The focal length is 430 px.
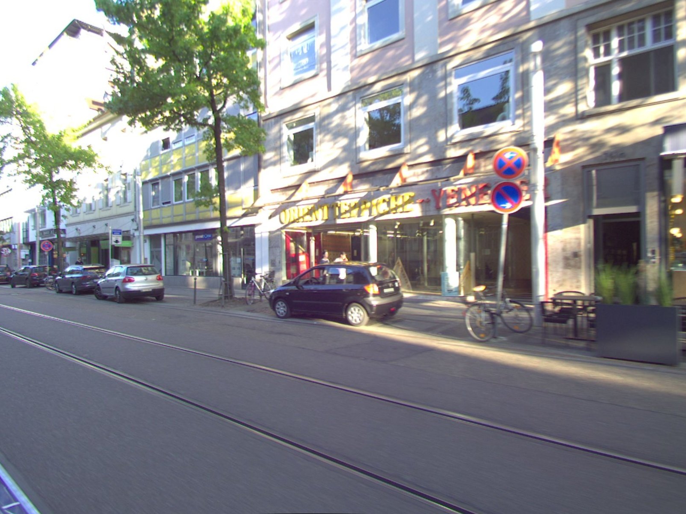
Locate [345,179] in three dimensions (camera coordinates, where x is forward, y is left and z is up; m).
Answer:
(15.96, -0.08, 2.81)

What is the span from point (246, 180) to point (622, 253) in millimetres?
16017

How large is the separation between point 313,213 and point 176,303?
251 inches

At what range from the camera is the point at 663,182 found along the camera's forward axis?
10.6 metres

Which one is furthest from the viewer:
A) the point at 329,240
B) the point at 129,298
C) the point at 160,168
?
the point at 160,168

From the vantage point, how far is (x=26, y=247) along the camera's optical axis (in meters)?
44.7

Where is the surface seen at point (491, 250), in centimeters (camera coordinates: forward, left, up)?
(1870, -629, 26)

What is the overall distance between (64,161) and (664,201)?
83.0 ft

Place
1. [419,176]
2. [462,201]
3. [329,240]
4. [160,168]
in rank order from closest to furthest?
1. [462,201]
2. [419,176]
3. [329,240]
4. [160,168]

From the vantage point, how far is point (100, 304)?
16035 millimetres

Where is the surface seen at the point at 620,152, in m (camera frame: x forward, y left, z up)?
(11.04, -6.83, 2.50)

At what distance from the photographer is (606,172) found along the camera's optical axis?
11.3 m

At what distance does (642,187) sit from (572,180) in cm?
151

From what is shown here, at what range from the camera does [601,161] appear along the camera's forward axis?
37.1ft

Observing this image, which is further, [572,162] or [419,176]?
[419,176]

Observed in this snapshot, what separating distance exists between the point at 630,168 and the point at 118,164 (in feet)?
95.1

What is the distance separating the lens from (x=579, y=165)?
1160cm

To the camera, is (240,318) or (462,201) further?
(462,201)

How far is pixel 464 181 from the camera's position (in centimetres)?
1346

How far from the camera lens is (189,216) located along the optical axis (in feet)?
75.9

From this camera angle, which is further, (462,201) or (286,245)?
(286,245)

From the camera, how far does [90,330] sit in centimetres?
933

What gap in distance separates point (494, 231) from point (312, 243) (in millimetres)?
7778
